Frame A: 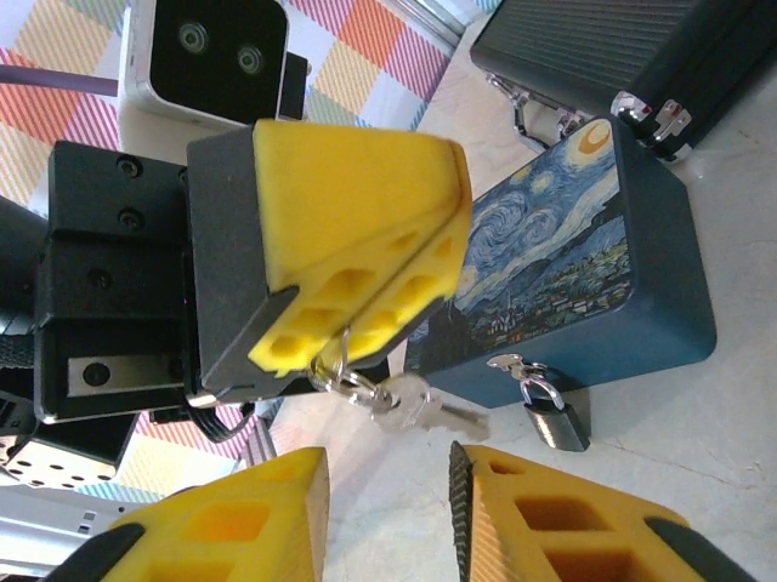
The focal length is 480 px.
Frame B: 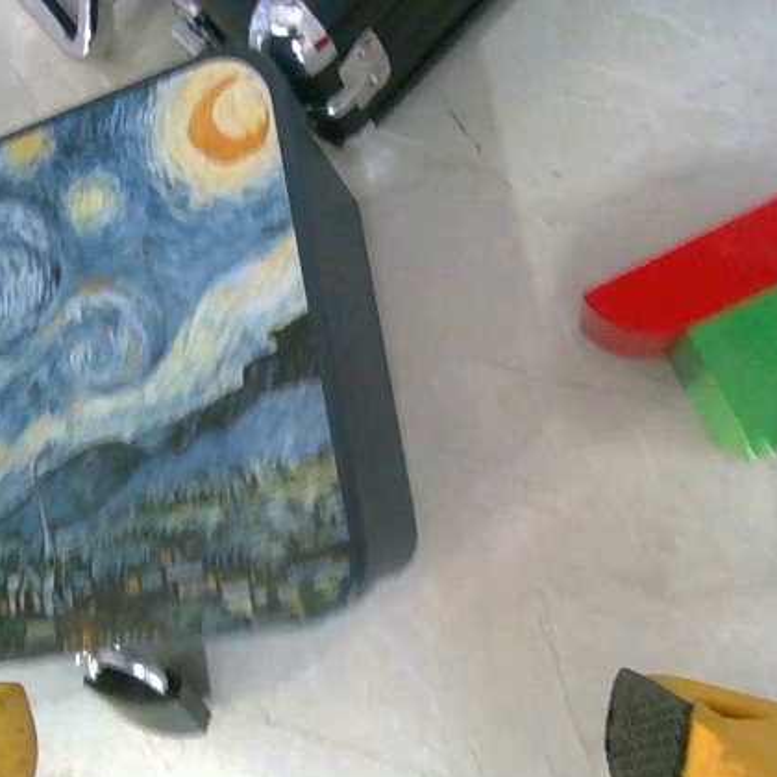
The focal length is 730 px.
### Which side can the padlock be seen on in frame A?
Right.

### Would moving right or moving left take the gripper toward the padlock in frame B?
Left.

